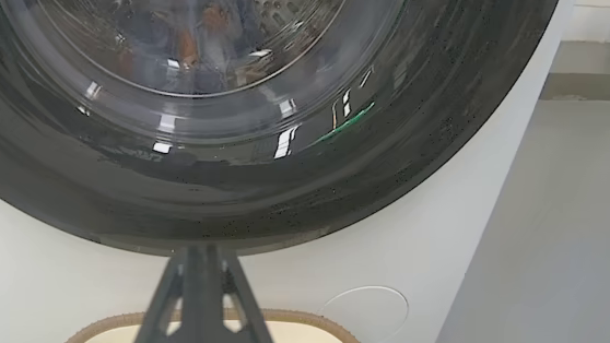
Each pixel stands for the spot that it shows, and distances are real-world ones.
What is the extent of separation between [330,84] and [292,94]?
31mm

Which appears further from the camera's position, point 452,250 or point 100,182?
point 452,250

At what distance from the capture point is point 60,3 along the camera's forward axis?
0.350 metres

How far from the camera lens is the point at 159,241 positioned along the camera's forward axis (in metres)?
0.412

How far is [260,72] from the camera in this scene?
0.419 m

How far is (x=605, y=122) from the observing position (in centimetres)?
125.4

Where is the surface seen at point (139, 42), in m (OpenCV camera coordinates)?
(-0.125, -0.098, 0.387)

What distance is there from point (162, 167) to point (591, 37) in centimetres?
146.6

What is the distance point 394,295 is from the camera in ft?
1.871

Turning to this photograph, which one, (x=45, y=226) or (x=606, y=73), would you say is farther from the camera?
(x=606, y=73)

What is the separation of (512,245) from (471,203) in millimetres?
370

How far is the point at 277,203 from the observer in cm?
41.4

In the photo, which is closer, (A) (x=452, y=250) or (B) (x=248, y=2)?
(B) (x=248, y=2)

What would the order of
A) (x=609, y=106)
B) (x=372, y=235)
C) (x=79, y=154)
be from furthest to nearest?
(x=609, y=106) > (x=372, y=235) > (x=79, y=154)

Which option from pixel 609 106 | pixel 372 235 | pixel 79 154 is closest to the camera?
pixel 79 154

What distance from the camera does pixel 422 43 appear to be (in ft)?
1.247

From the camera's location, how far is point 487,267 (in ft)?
2.594

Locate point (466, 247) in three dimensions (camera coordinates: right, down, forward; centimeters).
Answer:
(15.5, 7.5, 55.1)

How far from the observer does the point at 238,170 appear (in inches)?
15.94

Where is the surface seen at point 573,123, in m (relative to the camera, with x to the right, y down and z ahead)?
(0.569, -0.102, 1.233)

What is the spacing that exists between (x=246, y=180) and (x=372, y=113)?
0.348 ft

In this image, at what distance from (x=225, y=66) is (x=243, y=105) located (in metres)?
0.034

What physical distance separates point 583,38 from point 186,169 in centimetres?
142.6
